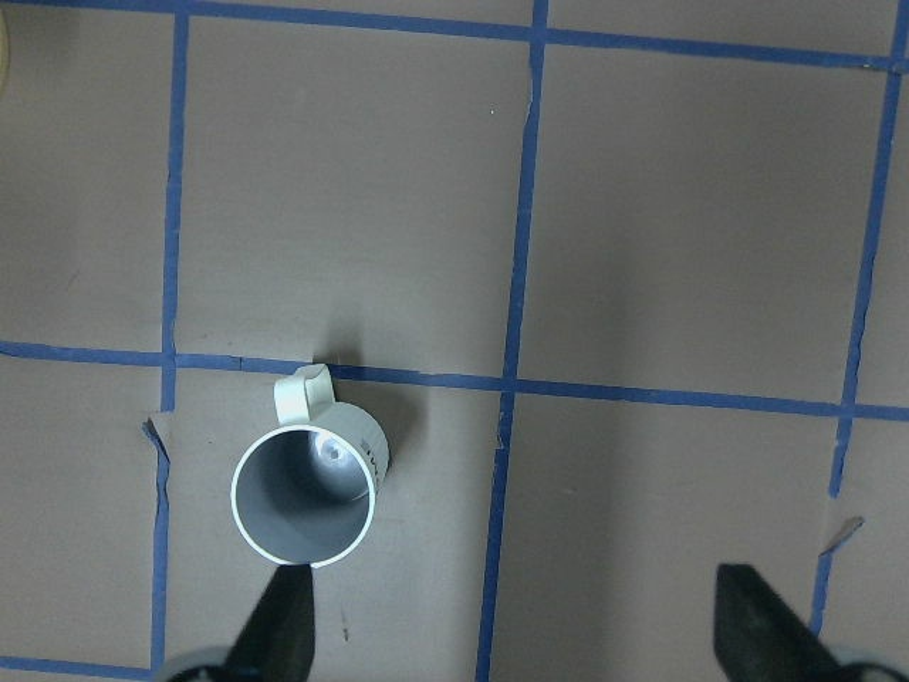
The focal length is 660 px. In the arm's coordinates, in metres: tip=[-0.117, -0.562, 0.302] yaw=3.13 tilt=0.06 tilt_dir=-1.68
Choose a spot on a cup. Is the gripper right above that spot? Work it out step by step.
Cup: pixel (307, 482)
Spot straight below the gripper: (477, 402)
Offset right in the image ≈ -0.122 m
Offset up in the image ≈ -0.053 m
Image right, in the arm's axes = (cos(yaw), sin(yaw)) = (cos(3.13), sin(3.13)) = (-1.000, 0.012)
Image up, in the arm's axes = (-sin(yaw), cos(yaw)) = (-0.012, -1.000)
Move = offset right * image right + offset up * image up = -0.122 * (-1.000, 0.012) + (-0.053) * (-0.012, -1.000) = (0.123, 0.052) m
Goal = tip + move = (-0.117, -0.562) + (0.123, 0.052) = (0.006, -0.510) m
Distance to move = sqrt(0.123^2 + 0.052^2) = 0.134 m
Lined up (within 0.02 m)? 0.134 >= 0.02, so no
